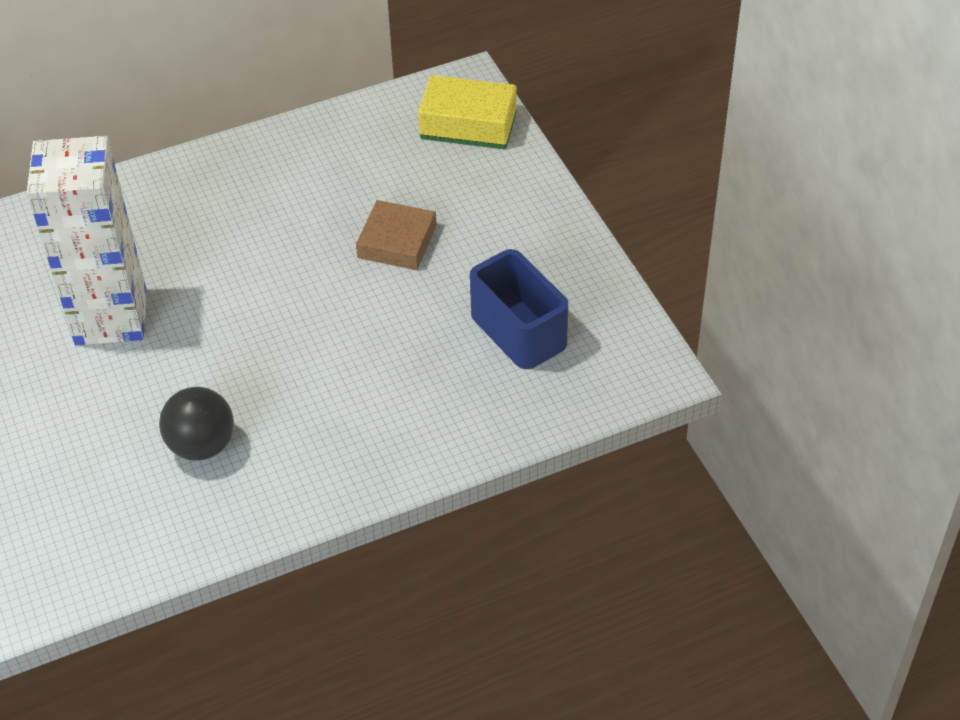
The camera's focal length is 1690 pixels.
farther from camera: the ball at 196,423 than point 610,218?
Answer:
No
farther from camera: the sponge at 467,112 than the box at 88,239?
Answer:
Yes
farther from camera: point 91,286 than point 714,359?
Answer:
No
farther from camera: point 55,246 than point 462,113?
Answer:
No
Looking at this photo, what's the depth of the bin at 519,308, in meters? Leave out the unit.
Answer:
1.64
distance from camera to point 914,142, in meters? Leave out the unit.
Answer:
1.76
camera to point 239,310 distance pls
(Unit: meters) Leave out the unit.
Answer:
1.65
